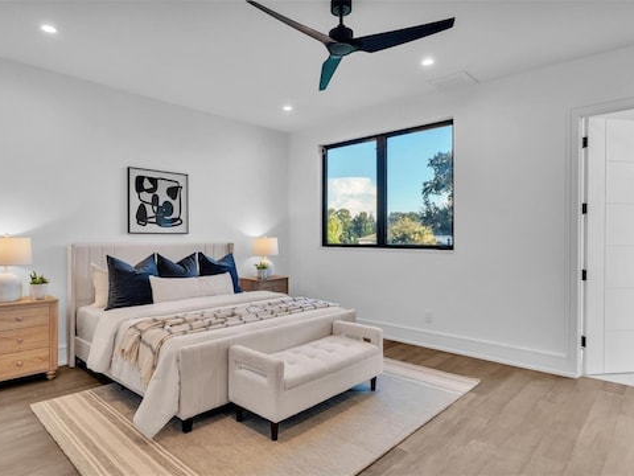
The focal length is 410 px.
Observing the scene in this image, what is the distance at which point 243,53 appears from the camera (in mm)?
3499

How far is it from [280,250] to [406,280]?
2.07 m

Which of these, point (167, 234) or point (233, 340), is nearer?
point (233, 340)

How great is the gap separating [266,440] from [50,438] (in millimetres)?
1355

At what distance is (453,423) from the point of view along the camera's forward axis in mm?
2826

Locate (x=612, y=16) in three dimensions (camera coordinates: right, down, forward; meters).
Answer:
(2.12, -1.59, 3.04)

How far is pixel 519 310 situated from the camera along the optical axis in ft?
13.4

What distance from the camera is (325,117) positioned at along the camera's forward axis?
17.9 feet

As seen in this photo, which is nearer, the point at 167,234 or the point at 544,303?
the point at 544,303

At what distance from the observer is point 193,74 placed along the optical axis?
3.92 m

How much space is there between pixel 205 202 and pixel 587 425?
4.33 m

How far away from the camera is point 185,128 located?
16.1 ft

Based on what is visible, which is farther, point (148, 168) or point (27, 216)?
point (148, 168)

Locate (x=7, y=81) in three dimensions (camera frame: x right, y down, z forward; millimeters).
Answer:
(-2793, -1410, 3545)

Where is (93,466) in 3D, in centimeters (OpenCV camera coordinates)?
(-123, 125, 218)

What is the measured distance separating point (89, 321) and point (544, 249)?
429cm

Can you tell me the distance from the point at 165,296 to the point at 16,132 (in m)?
2.01

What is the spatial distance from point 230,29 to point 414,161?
273cm

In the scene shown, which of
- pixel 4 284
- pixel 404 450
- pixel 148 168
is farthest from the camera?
pixel 148 168

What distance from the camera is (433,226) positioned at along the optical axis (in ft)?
15.8

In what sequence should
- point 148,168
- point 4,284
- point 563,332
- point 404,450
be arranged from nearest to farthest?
point 404,450 < point 4,284 < point 563,332 < point 148,168

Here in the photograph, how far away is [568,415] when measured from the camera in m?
2.99

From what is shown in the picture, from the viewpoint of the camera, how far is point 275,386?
247cm
